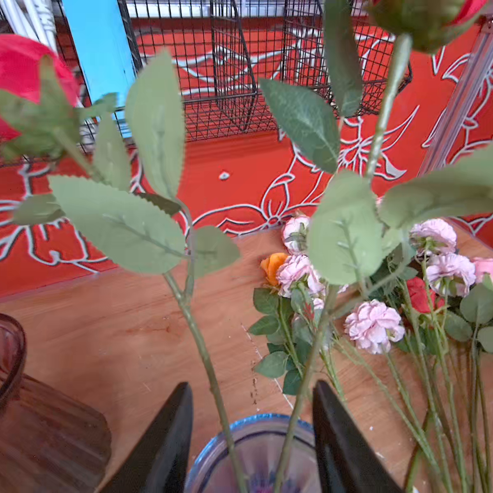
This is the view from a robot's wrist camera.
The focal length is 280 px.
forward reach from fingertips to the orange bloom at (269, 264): 36 cm
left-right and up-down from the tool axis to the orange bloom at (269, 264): right: 4 cm, down: 17 cm
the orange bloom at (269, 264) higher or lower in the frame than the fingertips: higher
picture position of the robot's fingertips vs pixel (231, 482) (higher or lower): higher
